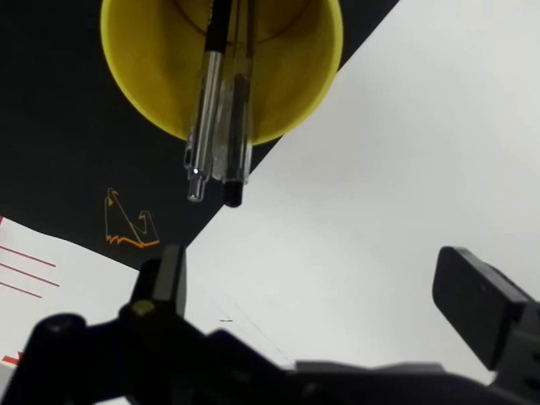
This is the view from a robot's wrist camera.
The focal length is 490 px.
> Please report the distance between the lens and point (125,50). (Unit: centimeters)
18.1 centimeters
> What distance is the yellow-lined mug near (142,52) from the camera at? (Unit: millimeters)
196 millimeters
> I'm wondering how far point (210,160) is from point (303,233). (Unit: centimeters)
21.1 centimeters
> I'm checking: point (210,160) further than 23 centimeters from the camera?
No
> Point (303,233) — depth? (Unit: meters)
0.382 meters
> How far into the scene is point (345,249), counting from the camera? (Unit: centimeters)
39.2 centimeters
